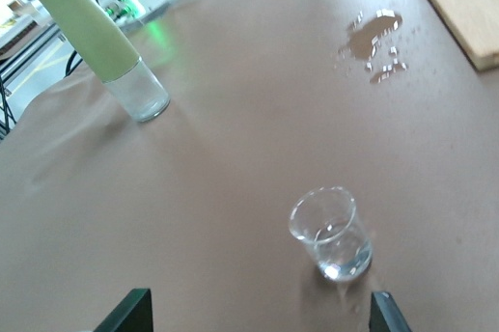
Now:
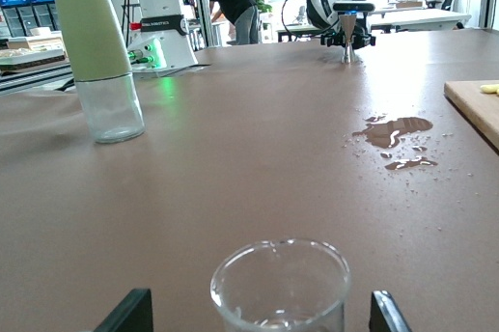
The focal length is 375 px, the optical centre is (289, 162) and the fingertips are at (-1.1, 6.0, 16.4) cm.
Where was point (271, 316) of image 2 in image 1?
[323, 228]
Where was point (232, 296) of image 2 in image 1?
[300, 229]
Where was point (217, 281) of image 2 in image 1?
[293, 225]
